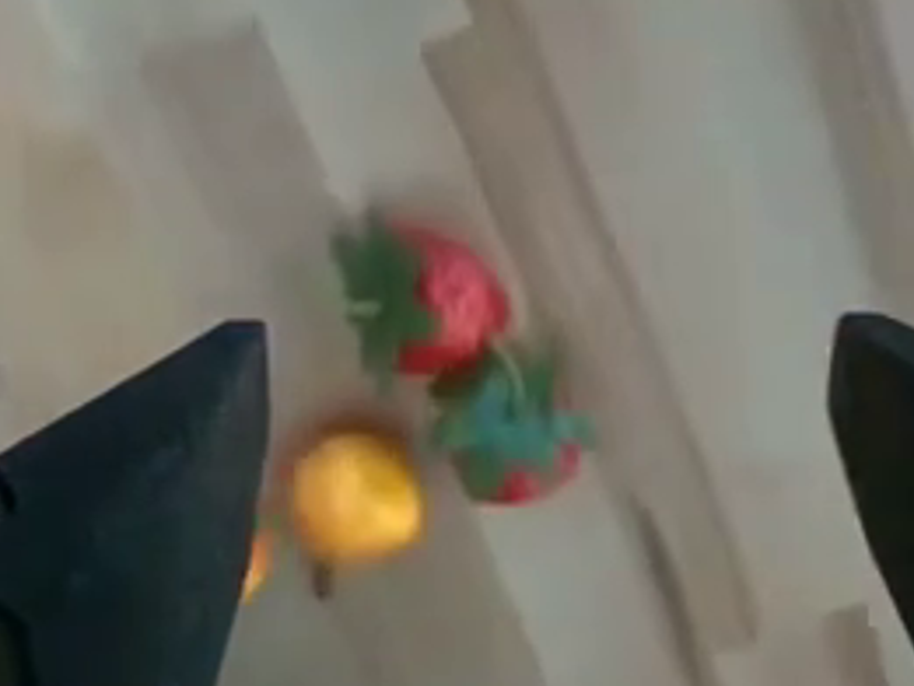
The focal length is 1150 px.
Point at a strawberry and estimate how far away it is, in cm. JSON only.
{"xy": [425, 299], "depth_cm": 25.1}
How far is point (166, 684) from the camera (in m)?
0.08
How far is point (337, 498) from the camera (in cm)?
26.3
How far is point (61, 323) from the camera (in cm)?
26.4
